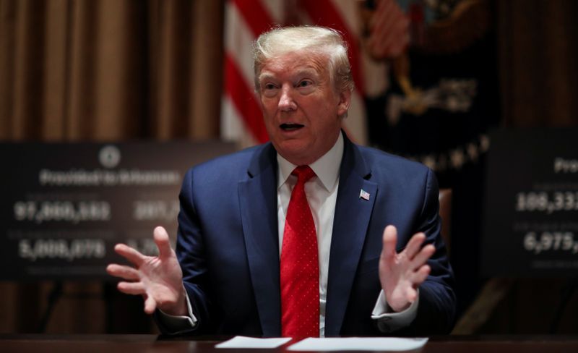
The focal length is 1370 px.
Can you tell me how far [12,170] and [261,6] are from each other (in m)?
1.84

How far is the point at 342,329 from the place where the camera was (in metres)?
4.07

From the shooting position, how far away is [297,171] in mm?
4520

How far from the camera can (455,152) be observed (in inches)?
324

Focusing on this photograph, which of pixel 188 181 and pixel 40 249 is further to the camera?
pixel 40 249

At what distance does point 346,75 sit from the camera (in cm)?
468

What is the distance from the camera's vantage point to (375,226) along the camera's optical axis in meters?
4.32

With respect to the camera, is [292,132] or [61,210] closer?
[292,132]

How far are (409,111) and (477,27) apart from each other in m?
0.64

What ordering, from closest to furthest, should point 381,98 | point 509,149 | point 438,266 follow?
point 438,266, point 509,149, point 381,98

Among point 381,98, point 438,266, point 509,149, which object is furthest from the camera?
point 381,98

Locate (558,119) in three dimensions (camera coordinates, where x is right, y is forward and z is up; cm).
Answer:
(162, 825, 34)

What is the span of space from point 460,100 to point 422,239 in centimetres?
492

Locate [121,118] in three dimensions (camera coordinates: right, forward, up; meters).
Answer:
(-1.08, 8.84, 0.37)

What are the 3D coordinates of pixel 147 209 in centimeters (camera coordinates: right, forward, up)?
(-78, 756, -18)

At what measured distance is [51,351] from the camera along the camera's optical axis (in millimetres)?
2922

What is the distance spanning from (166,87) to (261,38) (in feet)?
14.3

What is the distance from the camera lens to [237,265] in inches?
169

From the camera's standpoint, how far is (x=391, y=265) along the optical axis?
137 inches

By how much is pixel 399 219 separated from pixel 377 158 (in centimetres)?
49

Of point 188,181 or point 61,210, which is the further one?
point 61,210

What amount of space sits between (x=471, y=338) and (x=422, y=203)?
1247 millimetres

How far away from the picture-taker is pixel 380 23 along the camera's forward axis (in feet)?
27.1
